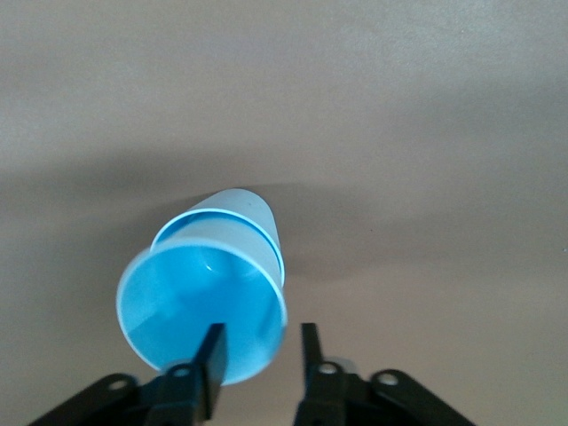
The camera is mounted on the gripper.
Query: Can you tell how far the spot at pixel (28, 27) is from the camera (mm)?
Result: 228 mm
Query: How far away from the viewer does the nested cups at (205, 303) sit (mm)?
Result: 219 mm
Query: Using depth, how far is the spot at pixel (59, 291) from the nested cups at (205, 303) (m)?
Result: 0.159 m
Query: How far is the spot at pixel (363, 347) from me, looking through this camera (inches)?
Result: 11.9 in
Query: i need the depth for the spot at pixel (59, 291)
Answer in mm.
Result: 290 mm
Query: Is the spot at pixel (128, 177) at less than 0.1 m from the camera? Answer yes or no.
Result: no
